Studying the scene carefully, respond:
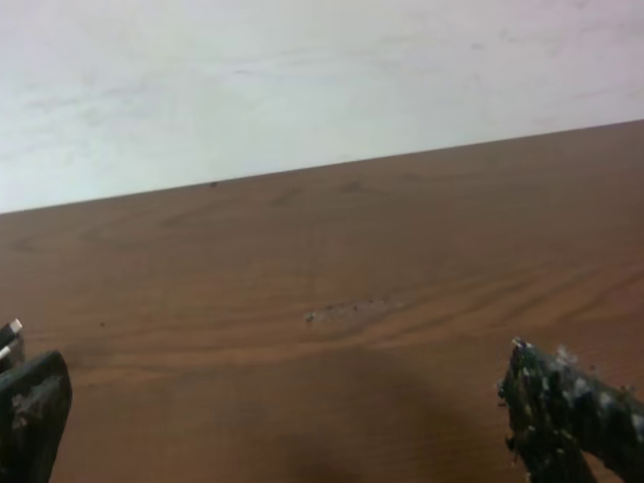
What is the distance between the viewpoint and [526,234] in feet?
1.430

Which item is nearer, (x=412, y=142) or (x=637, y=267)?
(x=637, y=267)

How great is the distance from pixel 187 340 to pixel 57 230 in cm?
31.2

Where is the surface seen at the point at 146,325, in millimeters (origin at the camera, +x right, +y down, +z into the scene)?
(-152, 73, 364)

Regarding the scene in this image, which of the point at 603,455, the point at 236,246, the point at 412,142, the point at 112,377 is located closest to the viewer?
the point at 603,455

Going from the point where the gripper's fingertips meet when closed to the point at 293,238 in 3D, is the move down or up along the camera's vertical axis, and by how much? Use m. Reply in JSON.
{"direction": "up", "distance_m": 0.038}

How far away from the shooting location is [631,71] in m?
0.612

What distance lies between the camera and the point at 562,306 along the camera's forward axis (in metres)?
0.349

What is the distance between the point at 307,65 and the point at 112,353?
40.5 cm

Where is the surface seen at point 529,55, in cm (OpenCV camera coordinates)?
(26.3, -23.7, 58.0)

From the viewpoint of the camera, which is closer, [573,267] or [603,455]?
[603,455]

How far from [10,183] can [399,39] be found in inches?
21.96

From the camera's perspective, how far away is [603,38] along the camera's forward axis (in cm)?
58.3

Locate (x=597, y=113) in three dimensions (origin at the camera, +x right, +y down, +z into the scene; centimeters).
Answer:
(37.8, -17.7, 63.6)

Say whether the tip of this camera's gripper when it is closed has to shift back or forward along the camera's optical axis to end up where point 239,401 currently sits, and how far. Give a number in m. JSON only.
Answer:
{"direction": "forward", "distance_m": 0.199}

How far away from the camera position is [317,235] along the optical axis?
465 mm

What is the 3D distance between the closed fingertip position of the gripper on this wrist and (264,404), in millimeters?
212

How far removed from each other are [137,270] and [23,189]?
0.286 meters

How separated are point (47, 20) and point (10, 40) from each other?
55 mm

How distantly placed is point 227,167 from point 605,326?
1.509ft

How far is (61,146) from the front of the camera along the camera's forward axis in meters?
0.552

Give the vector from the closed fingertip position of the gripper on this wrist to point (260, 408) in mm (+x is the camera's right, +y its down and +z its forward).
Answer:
(-31, 77, 194)

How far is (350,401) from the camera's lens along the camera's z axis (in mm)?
289

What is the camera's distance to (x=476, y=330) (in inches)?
13.19

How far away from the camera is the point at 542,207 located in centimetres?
47.4

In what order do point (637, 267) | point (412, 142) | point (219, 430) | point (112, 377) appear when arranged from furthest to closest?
1. point (412, 142)
2. point (637, 267)
3. point (112, 377)
4. point (219, 430)

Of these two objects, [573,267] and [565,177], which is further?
[565,177]
